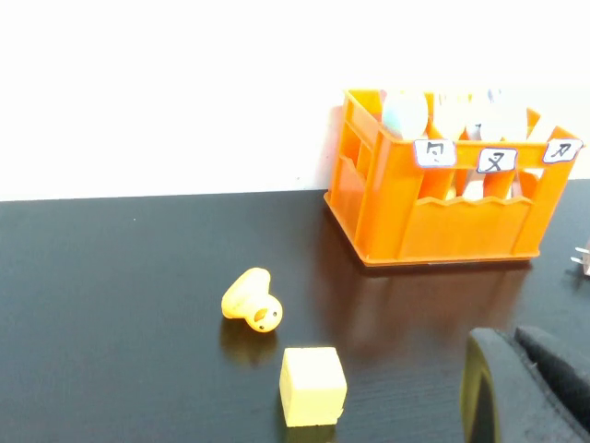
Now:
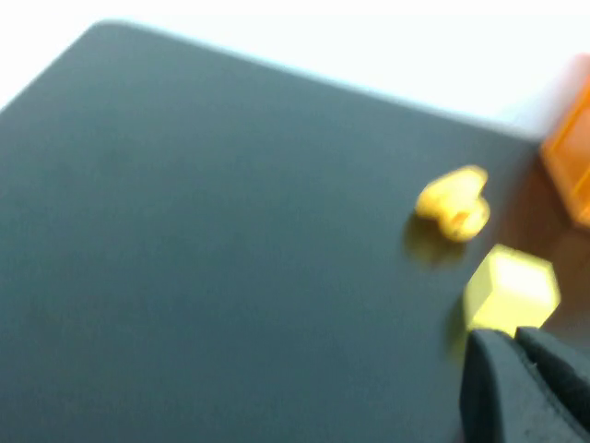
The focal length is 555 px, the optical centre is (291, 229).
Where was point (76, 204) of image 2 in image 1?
out of view
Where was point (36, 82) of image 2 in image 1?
out of view
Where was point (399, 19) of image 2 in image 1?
[159, 132]
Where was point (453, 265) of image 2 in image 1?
[264, 364]
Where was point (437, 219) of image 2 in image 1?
[244, 317]
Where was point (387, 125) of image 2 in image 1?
[181, 232]
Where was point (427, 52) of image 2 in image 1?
[196, 151]
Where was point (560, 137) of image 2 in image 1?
[333, 190]
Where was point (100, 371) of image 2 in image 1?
out of view
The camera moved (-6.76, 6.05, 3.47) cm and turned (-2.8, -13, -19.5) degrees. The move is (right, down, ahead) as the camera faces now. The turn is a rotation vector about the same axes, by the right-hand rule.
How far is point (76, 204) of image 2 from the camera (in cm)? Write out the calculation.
In image 1: out of view, so can't triangulate
Depth ≈ 33.0 cm
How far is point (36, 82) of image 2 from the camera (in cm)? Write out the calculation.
In image 1: out of view, so can't triangulate
Depth ≈ 42.4 cm
